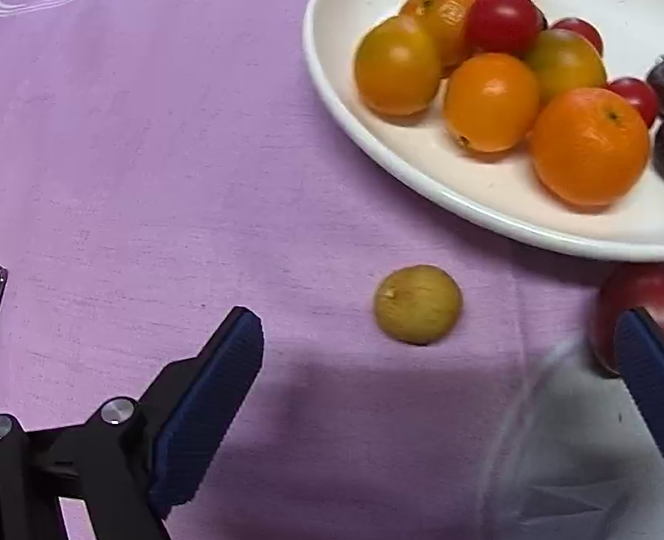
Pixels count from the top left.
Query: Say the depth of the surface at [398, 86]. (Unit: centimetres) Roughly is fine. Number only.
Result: 17
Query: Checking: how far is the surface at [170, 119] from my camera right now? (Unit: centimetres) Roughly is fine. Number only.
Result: 21
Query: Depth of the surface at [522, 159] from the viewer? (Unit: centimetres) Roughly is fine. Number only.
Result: 18
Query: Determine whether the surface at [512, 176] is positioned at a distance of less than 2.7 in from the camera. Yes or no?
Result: No.
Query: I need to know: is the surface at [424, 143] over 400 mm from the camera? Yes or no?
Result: No.
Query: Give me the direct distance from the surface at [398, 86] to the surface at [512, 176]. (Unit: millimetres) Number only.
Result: 57
